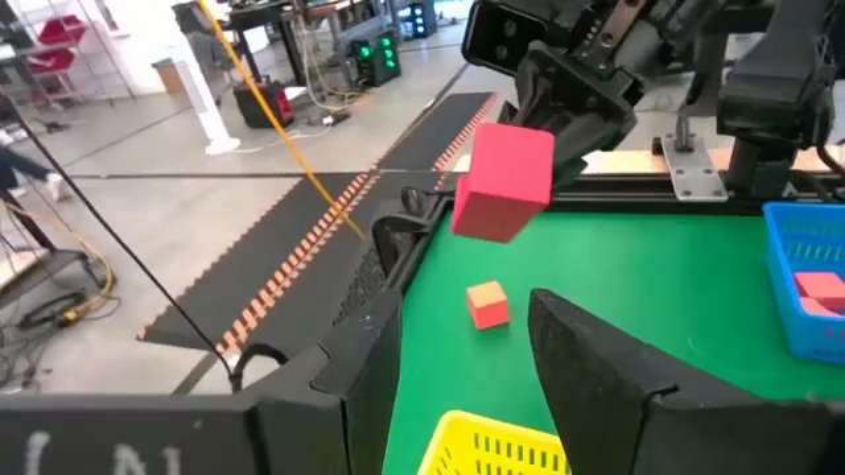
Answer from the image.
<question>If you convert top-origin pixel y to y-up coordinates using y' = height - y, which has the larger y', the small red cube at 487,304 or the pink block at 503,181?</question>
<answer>the pink block</answer>
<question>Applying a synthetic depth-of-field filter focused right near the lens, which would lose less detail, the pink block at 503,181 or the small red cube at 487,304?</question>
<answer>the pink block</answer>
